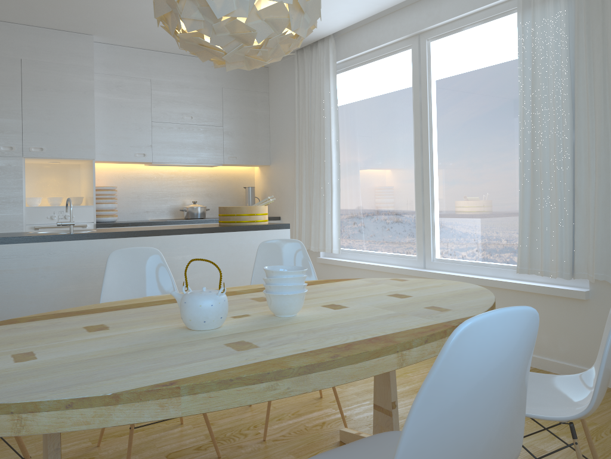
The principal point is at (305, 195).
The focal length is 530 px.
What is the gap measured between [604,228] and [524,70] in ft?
3.66

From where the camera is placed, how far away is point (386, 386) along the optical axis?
83.7 inches

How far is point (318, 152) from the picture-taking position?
5257mm

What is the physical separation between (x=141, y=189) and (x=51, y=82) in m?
1.47

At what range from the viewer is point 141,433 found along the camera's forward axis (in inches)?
101

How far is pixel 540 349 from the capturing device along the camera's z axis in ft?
11.2

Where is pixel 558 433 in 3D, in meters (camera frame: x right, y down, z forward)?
(1.18, 1.11, 2.47)

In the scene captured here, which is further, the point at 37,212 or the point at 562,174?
the point at 37,212

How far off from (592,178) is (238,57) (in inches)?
89.7

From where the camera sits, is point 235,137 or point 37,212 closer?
point 37,212

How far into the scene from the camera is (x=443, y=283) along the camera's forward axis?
238cm

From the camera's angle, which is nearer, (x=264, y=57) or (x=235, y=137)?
(x=264, y=57)

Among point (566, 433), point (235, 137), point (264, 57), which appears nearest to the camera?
point (264, 57)

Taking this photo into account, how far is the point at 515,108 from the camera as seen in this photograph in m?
3.64

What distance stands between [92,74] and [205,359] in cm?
429

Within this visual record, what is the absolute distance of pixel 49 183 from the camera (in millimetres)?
5209

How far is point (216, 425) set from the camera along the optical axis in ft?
8.66

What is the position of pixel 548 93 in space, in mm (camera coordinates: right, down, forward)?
(1503, -633, 3263)

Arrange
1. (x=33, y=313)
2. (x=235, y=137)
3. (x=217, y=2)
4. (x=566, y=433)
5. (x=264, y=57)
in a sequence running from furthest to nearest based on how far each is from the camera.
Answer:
(x=235, y=137) > (x=33, y=313) > (x=566, y=433) > (x=264, y=57) > (x=217, y=2)

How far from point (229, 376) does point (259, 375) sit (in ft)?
0.22

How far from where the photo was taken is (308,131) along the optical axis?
541 cm

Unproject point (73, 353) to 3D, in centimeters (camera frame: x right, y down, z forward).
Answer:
(-60, 41, 137)

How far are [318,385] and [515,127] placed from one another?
293 centimetres
